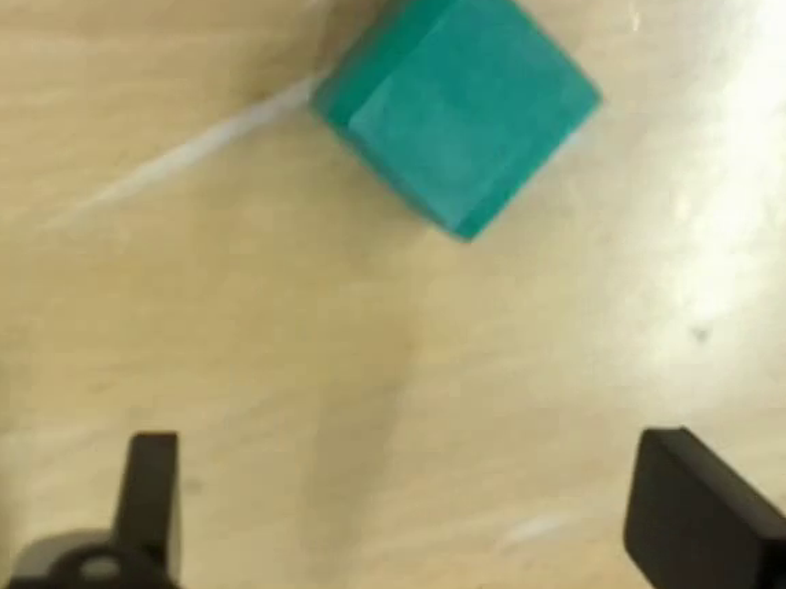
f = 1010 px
the green block @ column 455, row 99 width (centimetres) = 3.6
the green block @ column 455, row 99 depth from viewpoint (centimetres) = 15.9
